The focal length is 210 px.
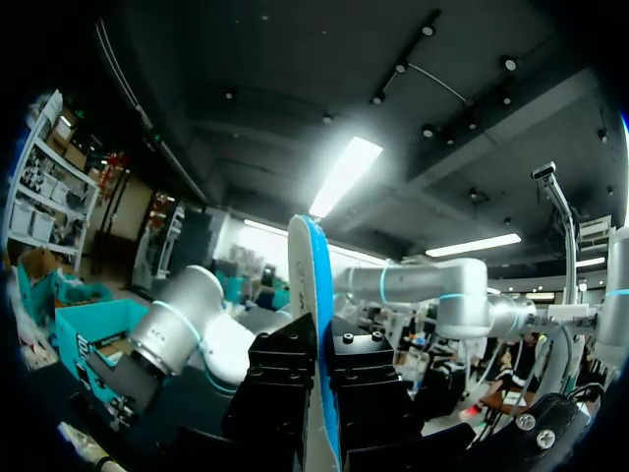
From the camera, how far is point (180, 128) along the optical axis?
7.501ft

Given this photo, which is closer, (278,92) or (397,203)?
(278,92)

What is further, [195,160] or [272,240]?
[272,240]

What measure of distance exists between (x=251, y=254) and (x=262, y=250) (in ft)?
0.953

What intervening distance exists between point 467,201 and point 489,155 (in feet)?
3.526

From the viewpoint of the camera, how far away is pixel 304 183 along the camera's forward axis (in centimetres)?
333.8

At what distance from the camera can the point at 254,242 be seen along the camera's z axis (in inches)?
183.07

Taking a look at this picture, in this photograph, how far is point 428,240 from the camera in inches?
158.37

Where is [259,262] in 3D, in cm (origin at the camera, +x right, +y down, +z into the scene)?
(-137.7, 45.9, 457.3)

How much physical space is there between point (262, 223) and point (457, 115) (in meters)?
4.085

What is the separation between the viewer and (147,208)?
302.7 cm

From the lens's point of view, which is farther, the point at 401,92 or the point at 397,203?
the point at 397,203

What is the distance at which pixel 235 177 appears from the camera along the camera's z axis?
12.288 ft

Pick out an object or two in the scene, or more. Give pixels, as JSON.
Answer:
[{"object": "insole", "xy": [310, 284]}]

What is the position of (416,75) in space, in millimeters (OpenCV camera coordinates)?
(805, -1404, 1190)

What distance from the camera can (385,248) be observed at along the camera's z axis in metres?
4.614

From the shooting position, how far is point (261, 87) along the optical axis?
171.6 centimetres

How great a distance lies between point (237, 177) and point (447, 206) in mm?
3730
